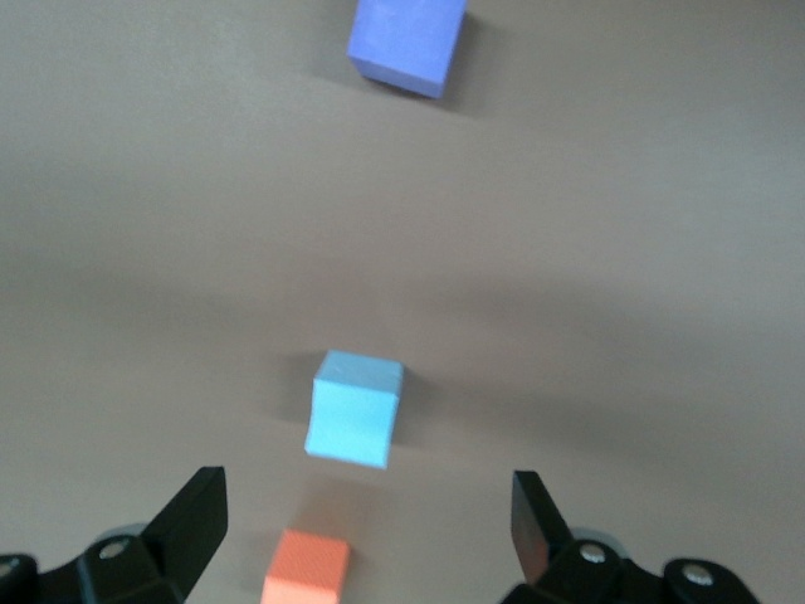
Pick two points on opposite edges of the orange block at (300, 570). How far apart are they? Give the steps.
Actual span ~ 6.4 cm
Edges: (271, 564), (345, 580)
Apparent span = sqrt((345 - 271)**2 + (580 - 564)**2) = 76 px
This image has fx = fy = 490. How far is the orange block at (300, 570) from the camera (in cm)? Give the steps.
Distance = focal length * actual span / apparent span = 490 * 6.4 / 76 = 41.3 cm
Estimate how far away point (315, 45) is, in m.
0.339
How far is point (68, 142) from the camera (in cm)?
36.1
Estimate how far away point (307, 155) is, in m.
0.359
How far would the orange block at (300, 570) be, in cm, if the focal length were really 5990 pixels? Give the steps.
Distance = focal length * actual span / apparent span = 5990 * 6.4 / 76 = 504.4 cm
